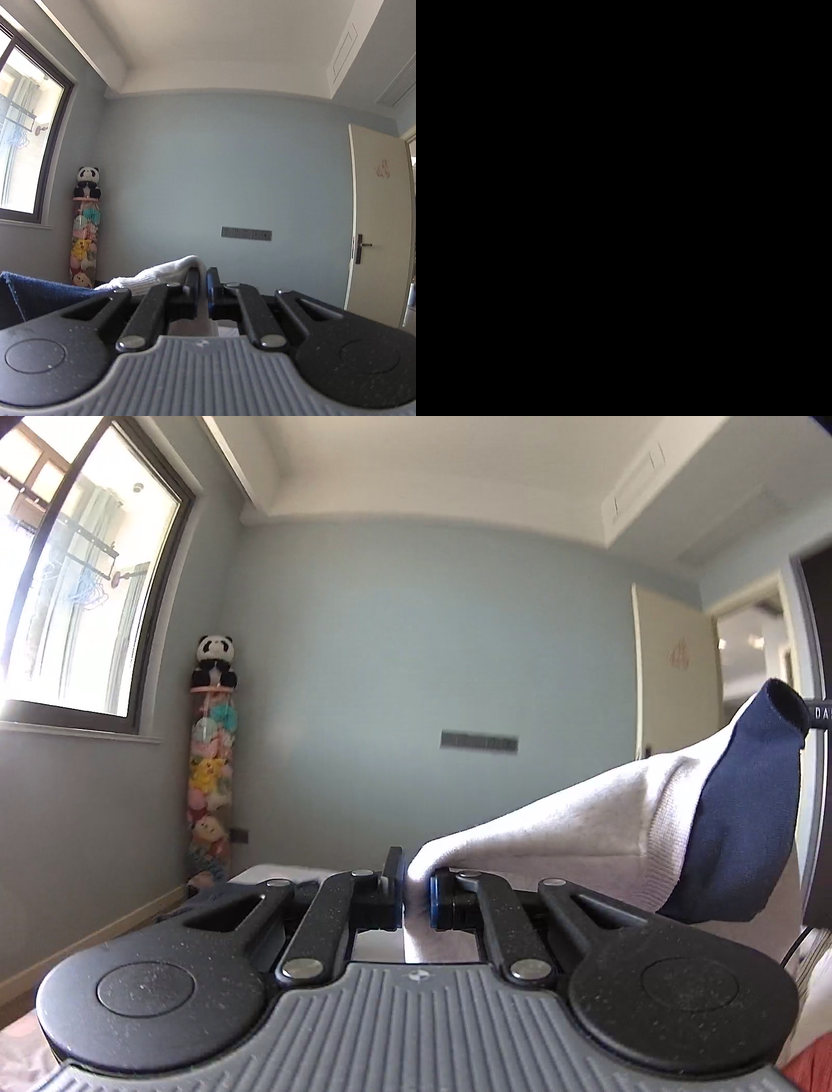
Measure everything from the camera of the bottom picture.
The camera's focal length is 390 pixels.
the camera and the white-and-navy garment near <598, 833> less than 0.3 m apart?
Yep.
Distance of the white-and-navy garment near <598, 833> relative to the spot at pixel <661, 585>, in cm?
The 3D distance between the spot at pixel <661, 585> and the white-and-navy garment near <598, 833> comes to 282.5 cm.
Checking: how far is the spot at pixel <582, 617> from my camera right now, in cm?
Measured from the camera, the spot at pixel <582, 617> is 204.8 cm away.
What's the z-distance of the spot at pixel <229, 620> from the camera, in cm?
In this image, the depth of the spot at pixel <229, 620> is roughly 201.9 cm.
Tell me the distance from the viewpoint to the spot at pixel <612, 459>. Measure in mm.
The depth of the spot at pixel <612, 459> is 1544 mm.
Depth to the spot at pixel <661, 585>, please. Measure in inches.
From the viewpoint of this photo, the spot at pixel <661, 585> is 81.9 in away.
